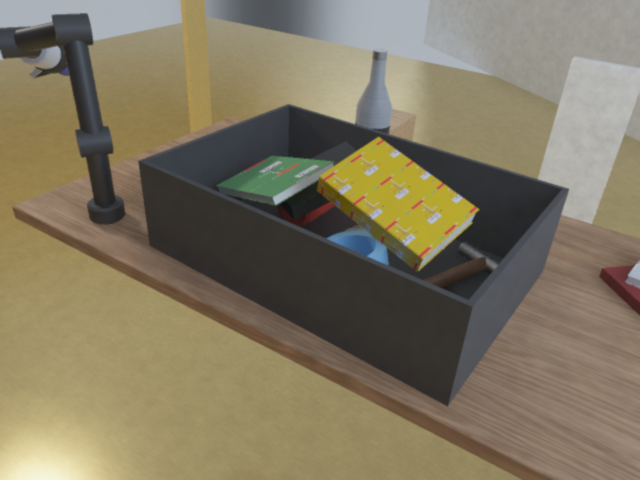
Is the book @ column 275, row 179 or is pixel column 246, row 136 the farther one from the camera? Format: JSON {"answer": "pixel column 246, row 136"}
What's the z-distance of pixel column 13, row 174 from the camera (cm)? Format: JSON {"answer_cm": 308.1}
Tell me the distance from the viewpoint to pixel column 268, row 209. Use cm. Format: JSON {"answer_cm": 116.2}
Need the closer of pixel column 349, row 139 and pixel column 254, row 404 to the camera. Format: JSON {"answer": "pixel column 349, row 139"}
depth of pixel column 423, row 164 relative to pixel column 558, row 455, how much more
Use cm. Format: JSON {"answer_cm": 38.1}
